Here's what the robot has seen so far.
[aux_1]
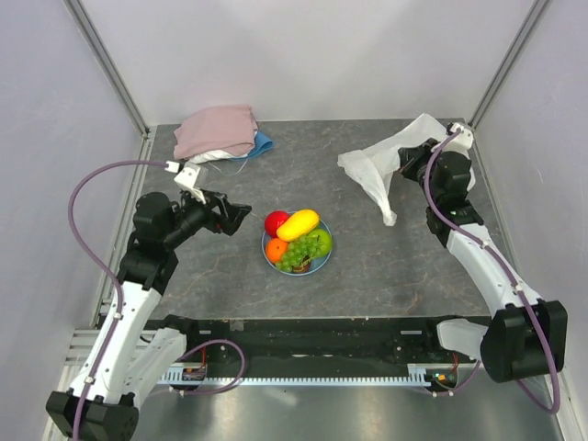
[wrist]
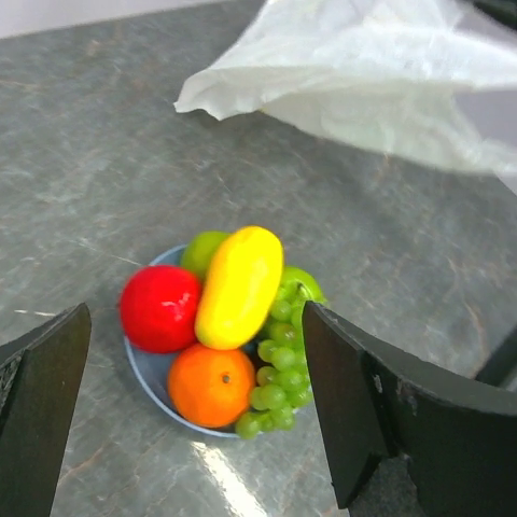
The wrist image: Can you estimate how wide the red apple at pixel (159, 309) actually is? About 3 in.
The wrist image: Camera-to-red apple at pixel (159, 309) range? About 14 in.
